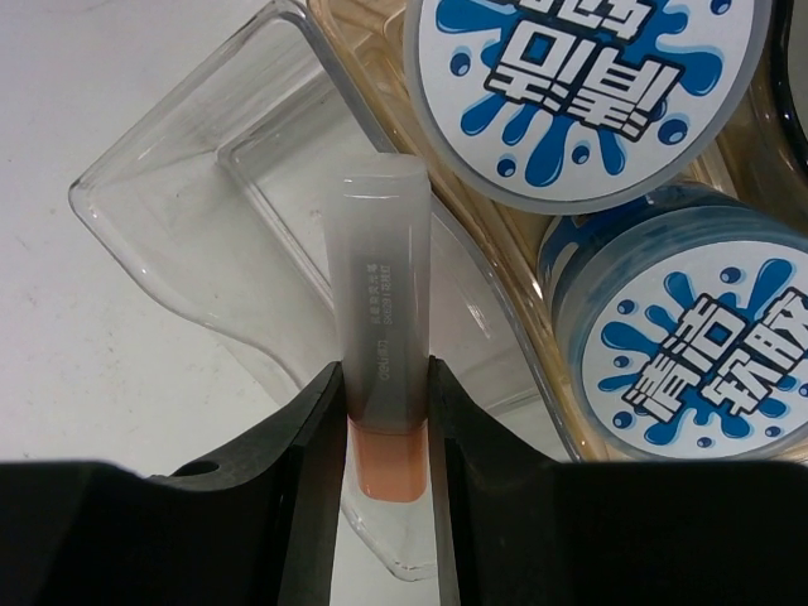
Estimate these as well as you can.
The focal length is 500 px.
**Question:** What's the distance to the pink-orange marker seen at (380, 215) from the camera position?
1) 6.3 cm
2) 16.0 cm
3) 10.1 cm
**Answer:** 3

